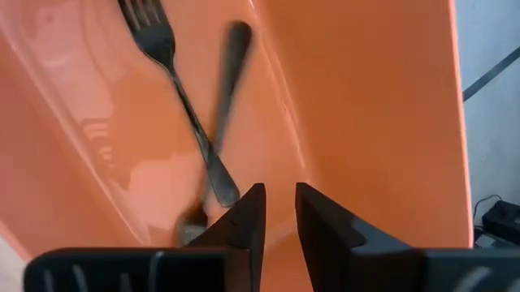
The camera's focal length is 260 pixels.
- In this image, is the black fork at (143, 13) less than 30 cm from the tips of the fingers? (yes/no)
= Yes
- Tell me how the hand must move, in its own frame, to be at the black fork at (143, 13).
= Left 8.2 cm, up 7.7 cm and forward 8.5 cm
